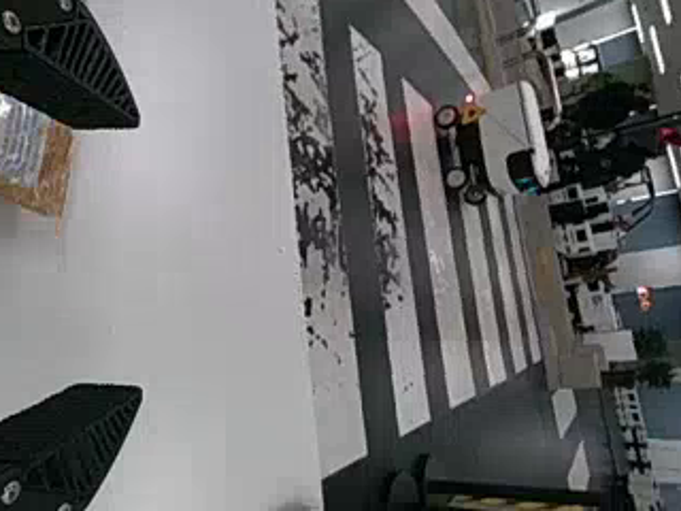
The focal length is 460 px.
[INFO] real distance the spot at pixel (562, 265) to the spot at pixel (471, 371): 6.43 meters
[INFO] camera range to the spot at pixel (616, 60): 12.00 meters
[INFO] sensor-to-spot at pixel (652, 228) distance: 11.64 meters
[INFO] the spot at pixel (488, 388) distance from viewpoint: 3.63 meters
